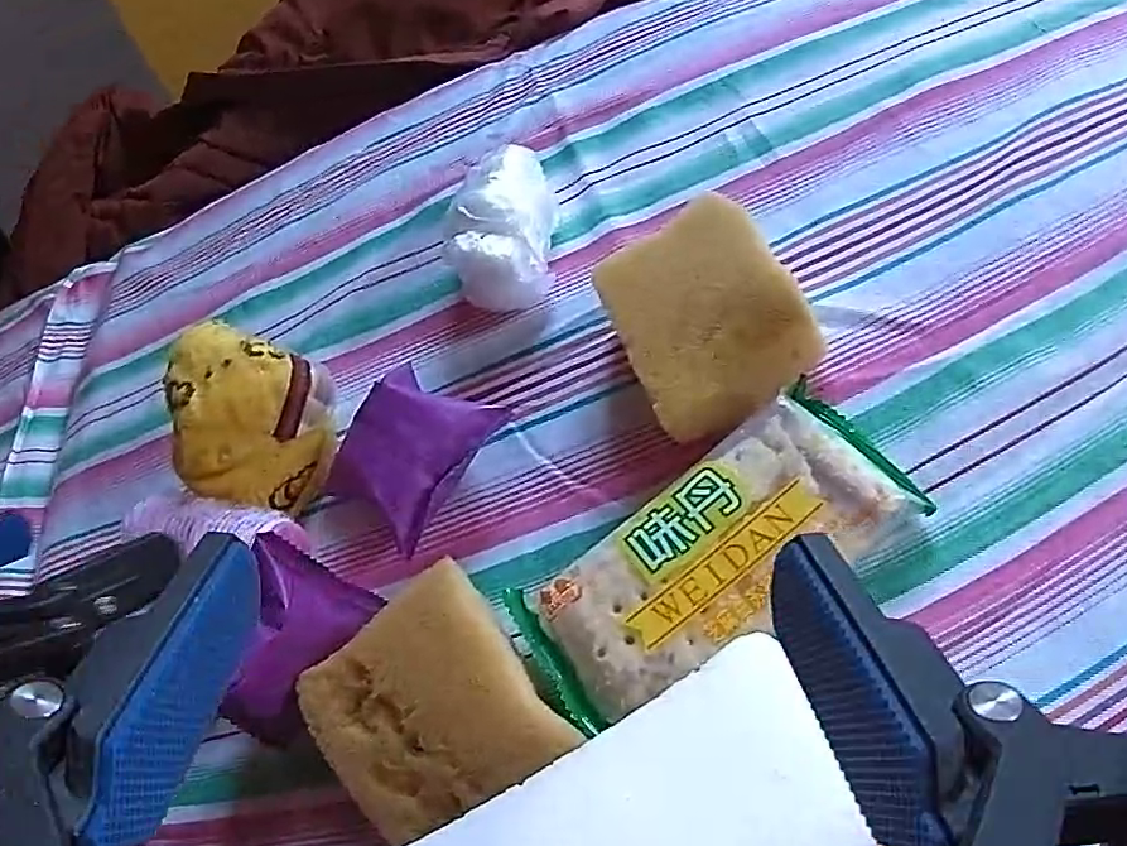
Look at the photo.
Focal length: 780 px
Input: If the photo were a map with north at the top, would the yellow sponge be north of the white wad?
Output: no
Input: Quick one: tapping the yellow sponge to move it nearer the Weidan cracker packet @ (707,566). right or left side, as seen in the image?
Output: left
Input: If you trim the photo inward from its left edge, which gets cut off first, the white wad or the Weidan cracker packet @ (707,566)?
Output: the white wad
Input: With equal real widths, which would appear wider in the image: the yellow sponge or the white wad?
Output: the yellow sponge
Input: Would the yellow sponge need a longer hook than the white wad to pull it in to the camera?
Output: no
